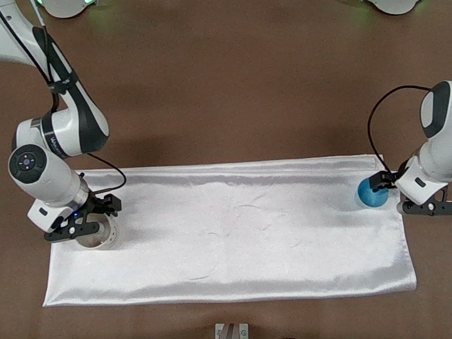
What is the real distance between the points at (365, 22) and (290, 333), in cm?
91.9
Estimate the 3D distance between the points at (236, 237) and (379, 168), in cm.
42.2
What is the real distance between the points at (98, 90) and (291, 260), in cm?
72.7
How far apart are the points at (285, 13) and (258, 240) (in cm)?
70.4
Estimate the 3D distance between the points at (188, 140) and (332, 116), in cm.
41.2
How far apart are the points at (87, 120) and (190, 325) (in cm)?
54.7
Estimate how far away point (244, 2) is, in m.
1.270
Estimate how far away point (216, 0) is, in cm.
127.2
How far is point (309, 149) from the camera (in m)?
1.111
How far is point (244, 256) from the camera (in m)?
1.012
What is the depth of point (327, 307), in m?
0.967
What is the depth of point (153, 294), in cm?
97.6
